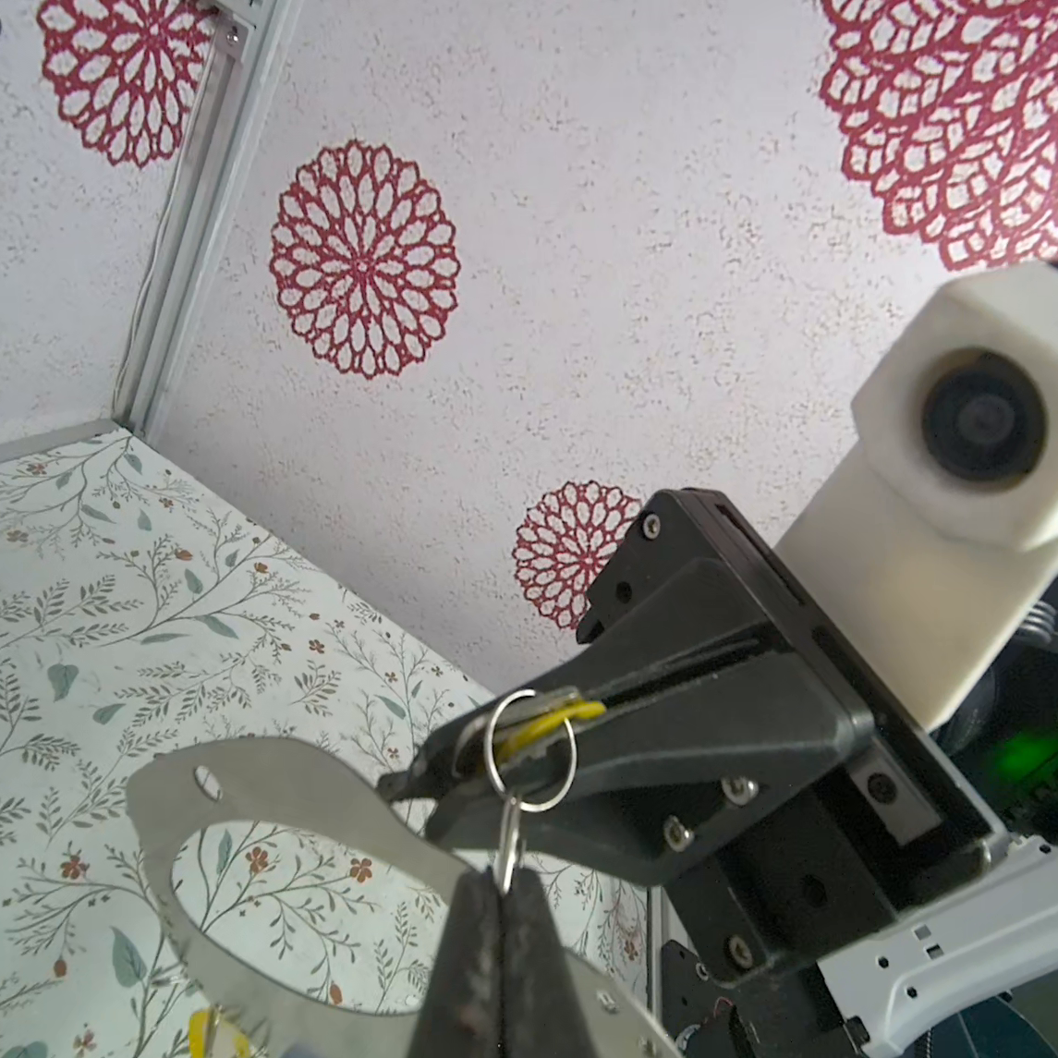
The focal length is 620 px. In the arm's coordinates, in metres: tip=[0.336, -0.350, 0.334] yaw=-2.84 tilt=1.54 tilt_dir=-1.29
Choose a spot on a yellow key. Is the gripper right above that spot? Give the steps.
Yellow key: at (541, 723)
Where the gripper would land: below the picture
Offset right in the picture ≈ 0.003 m
Offset up in the picture ≈ 0.025 m
Picture right, in the arm's axes = (cos(yaw), sin(yaw)) = (cos(-2.84), sin(-2.84)) = (-0.955, -0.297)
Picture up, in the arm's axes = (-sin(yaw), cos(yaw)) = (0.297, -0.955)
Move = offset right × picture right + offset up × picture up = 0.003 × (-0.955, -0.297) + 0.025 × (0.297, -0.955) = (0.005, -0.025) m
New position = tip + move = (0.336, -0.350) + (0.005, -0.025) = (0.341, -0.375) m
Length of the move = √(0.005² + (-0.025)²) = 0.025 m
Lined up (within 0.02 m)? 0.025 ≥ 0.02, so no
